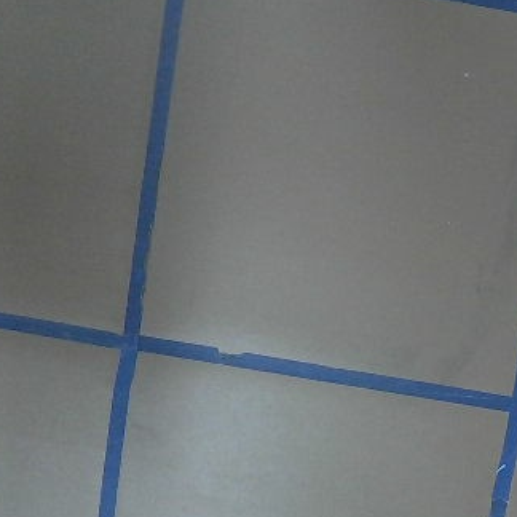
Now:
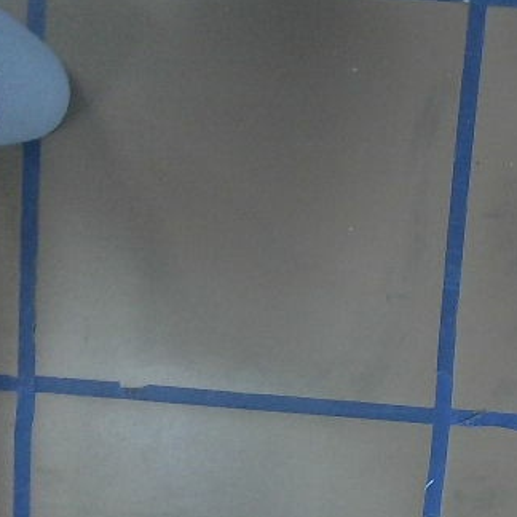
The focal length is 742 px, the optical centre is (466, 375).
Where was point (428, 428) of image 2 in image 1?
[504, 415]
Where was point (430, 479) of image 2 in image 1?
[501, 464]
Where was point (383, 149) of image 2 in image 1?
[487, 150]
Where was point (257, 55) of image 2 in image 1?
[379, 54]
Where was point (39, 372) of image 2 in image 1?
[143, 332]
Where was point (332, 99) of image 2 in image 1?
[444, 100]
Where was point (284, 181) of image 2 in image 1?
[392, 172]
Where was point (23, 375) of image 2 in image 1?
[128, 334]
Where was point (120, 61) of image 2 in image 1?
[251, 49]
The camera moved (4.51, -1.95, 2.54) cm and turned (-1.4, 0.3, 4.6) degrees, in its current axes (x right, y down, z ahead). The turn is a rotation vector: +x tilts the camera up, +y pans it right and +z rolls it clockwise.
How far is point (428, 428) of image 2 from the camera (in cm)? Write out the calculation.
Same point in image 1: (504, 415)
Lens distortion: small
Without the rotation = (504, 415) rotated by (1.4, -0.3, -4.6) degrees = (502, 394)
Shift in x = 502 - 428 = 74 px
Pixels from centre = 502 - 466 = 36 px
Depth = (focal length × move right - pixels from centre × move ahead) / shift = (742 × 4.51 - 36 × 2.54) / 74 = (3346.42 - 91.44) / 74 = 3254.98 / 74 = 44.0 cm
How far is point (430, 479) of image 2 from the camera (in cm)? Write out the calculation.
Same point in image 1: (501, 464)
Lens distortion: small
Without the rotation = (501, 464) rotated by (1.4, -0.3, -4.6) degrees = (503, 443)
Shift in x = 503 - 430 = 73 px
Pixels from centre = 503 - 466 = 37 px
Depth = (focal length × move right - pixels from centre × move ahead) / shift = (742 × 4.51 - 37 × 2.54) / 73 = (3346.42 - 93.98) / 73 = 3252.44 / 73 = 44.6 cm
